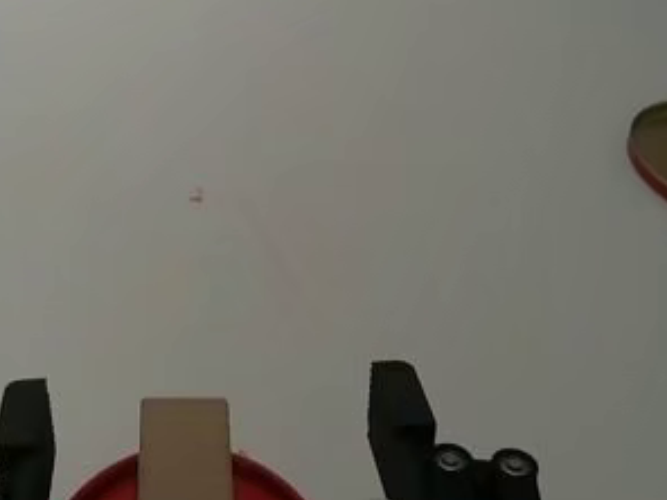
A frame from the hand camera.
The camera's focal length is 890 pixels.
What depth does the camera see the spot at pixel (485, 181) at? Round it. Use a full sentence. -> The estimated depth of the spot at pixel (485, 181) from the camera is 33 cm.
Which has the lower depth value, the spot at pixel (323, 406) or the spot at pixel (514, 41)? Use a full sentence. -> Comparing the spot at pixel (323, 406) with the spot at pixel (514, 41), the nearer to the camera is the spot at pixel (323, 406).
how far away is the spot at pixel (442, 260) from the camera in this shot
Round it. Use a full sentence. -> The depth at the spot at pixel (442, 260) is 30 cm.
What depth does the camera see the spot at pixel (188, 41) at? Round it. Use a full sentence. -> Along the camera's viewing axis, the spot at pixel (188, 41) is 36 cm out.
